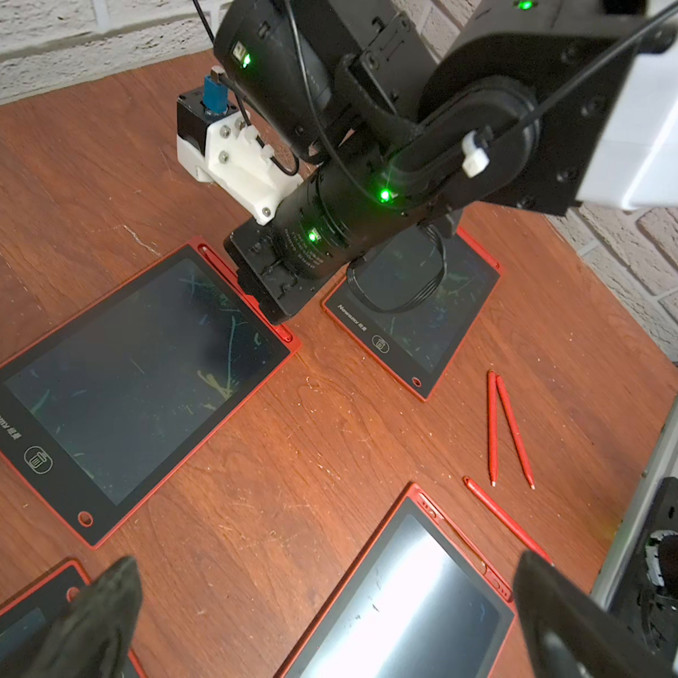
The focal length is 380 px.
> What is the remaining forward travel for the fingers to reach the red stylus at pixel (492, 377)? Tell me briefly.
296 millimeters in the pointing direction.
> How much left-right adjustment before the fingers are lined up with the red stylus at pixel (492, 377)? Tell me briefly.
Roughly 176 millimeters right for the red stylus at pixel (492, 377).
> fingertips to the tablet at pixel (100, 408), forward component along the tool axis only? Tell me briefly.
About 181 millimeters, forward only.
> right shift needed to reach the tablet at pixel (100, 408)?
No
